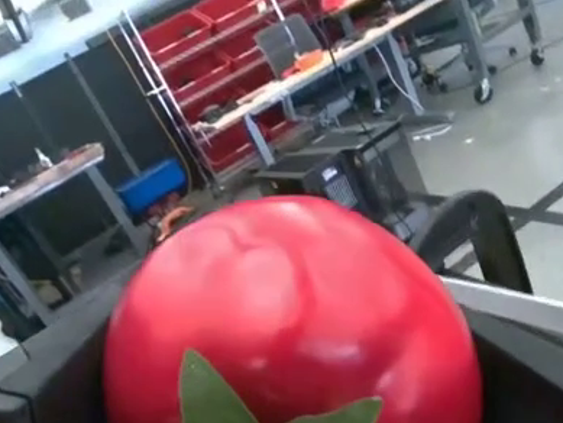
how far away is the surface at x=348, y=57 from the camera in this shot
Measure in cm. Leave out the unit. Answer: 297.6
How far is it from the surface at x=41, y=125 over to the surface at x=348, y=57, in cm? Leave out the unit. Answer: 273.6
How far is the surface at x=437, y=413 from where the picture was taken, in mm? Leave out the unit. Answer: 68
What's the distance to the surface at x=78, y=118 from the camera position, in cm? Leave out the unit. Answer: 408.6
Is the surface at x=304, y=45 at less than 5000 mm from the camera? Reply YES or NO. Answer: YES
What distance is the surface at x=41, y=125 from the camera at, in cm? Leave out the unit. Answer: 401.1
